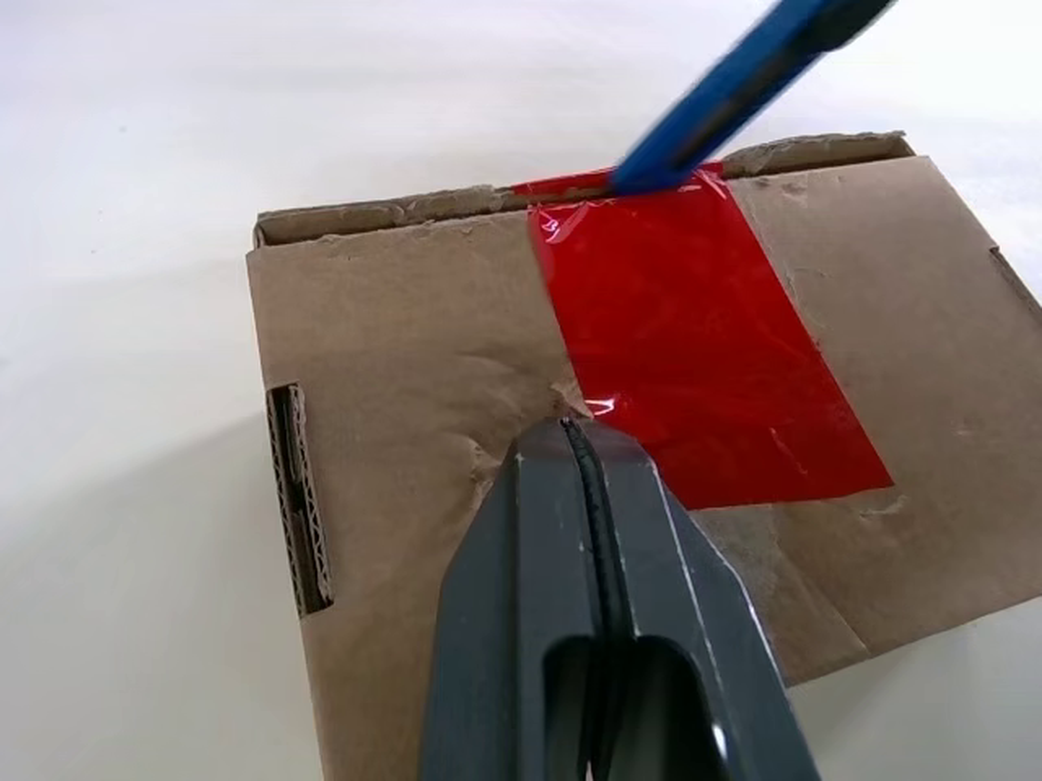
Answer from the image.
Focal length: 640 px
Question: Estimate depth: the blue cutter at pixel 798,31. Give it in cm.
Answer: approximately 10.4 cm

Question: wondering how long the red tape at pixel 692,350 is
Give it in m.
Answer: approximately 0.066 m

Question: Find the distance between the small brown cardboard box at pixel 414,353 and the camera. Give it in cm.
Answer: approximately 10.9 cm

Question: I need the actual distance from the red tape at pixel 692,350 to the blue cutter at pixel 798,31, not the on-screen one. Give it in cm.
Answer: approximately 5.5 cm

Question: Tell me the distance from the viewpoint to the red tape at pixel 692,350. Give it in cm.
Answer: approximately 11.7 cm

